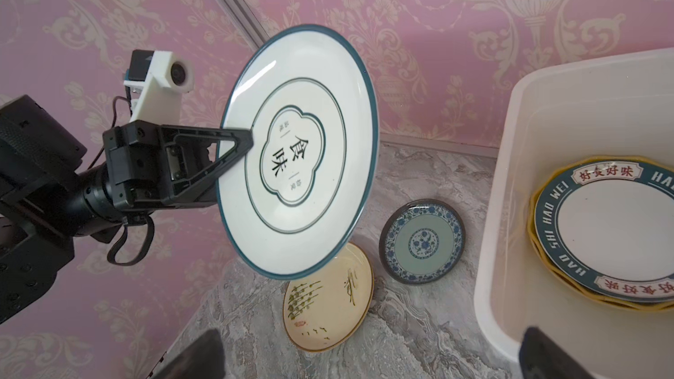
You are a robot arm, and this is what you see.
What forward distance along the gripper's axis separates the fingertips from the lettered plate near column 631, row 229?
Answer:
23.5 cm
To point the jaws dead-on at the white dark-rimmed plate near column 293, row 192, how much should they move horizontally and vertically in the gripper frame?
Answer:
5.5 cm left, 2.8 cm down
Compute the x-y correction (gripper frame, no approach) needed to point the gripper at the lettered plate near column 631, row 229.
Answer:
32.2 cm right, 13.6 cm down
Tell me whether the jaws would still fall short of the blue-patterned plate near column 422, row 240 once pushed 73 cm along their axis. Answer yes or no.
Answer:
No
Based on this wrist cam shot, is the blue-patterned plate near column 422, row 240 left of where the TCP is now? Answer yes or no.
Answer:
No
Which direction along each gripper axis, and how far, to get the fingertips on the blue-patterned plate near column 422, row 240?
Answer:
9.5 cm right, 24.6 cm down, 35.6 cm forward
